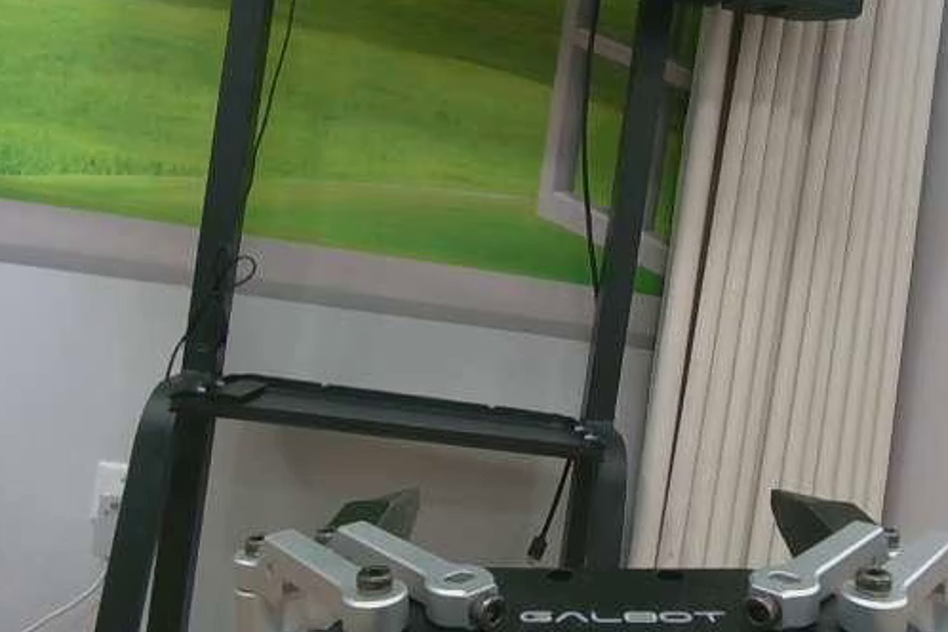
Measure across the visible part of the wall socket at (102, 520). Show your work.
True size ≈ 12.9 cm
Edge pixels: (96, 555), (113, 463)
Size in pixels = sqrt((113 - 96)^2 + (555 - 463)^2) = 94 px
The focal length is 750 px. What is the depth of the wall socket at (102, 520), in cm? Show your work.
Distance from the camera = focal length * true size / size in pixels = 750 * 12.9 / 94 = 102.9 cm
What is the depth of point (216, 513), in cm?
106.8
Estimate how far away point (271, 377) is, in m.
1.028
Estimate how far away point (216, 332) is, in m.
0.929
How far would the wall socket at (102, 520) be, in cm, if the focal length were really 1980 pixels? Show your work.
Distance from the camera = focal length * true size / size in pixels = 1980 * 12.9 / 94 = 271.7 cm
